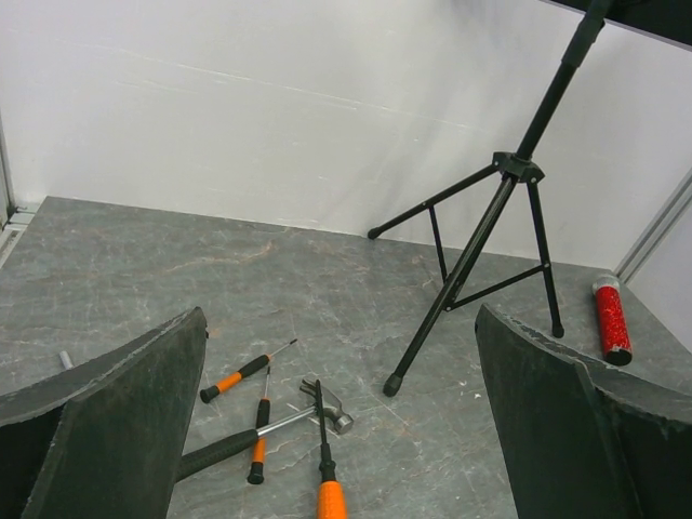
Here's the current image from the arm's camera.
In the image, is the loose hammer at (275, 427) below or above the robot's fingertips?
Below

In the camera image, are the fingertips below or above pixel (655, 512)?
Above

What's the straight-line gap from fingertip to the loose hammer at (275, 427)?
About 37.4 cm

